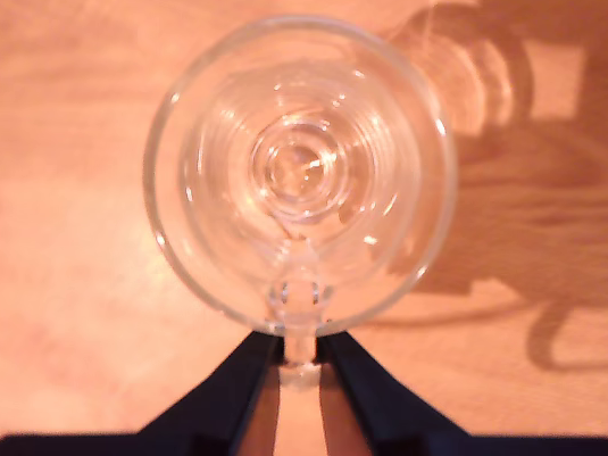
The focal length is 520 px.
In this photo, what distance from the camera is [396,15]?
206mm

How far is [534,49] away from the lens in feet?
0.668

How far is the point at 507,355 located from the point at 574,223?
0.200 ft

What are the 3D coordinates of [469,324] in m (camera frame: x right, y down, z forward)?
(0.070, 0.041, 0.222)

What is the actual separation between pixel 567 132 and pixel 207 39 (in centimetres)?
15.0

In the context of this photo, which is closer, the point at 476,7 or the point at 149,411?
the point at 476,7

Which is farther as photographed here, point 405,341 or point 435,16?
point 405,341

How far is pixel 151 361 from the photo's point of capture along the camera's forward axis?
237 mm

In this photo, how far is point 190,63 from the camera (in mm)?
215

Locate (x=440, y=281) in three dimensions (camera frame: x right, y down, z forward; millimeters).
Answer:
(57, 23, 220)

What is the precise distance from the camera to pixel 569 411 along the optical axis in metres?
0.224

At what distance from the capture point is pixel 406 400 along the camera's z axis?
0.292 ft

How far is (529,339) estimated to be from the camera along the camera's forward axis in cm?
22.0

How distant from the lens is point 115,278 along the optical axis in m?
0.232

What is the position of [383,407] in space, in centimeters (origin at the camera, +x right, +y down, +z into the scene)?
(1.3, 3.0, 8.7)

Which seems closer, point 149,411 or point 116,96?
point 116,96

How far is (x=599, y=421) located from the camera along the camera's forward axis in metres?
0.223

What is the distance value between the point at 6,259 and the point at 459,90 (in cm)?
21.2

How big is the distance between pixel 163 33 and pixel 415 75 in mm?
106

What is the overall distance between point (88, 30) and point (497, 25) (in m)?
0.167

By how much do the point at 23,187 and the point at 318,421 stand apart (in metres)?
0.169
